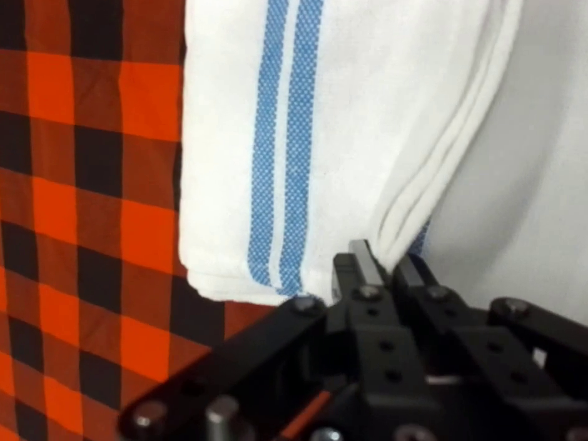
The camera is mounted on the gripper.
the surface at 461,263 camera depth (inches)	6.9
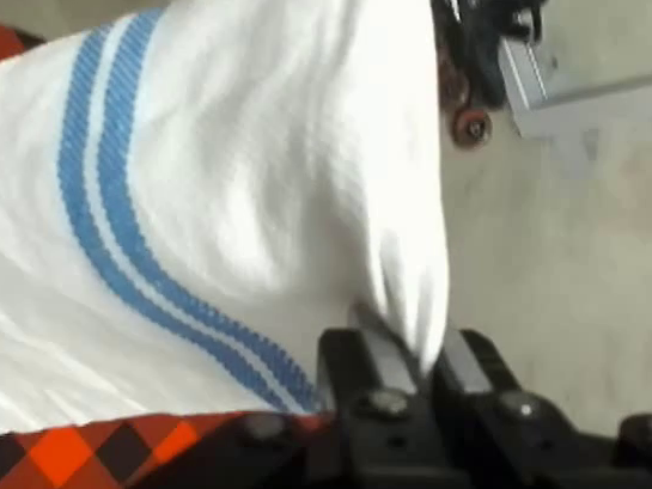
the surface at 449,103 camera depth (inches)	74.7
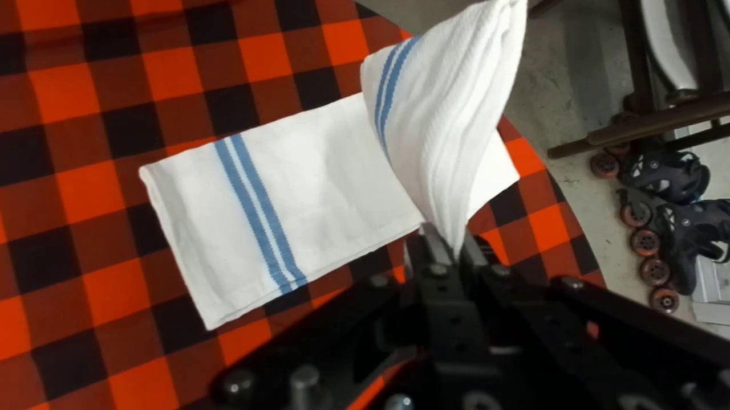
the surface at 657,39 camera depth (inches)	40.2
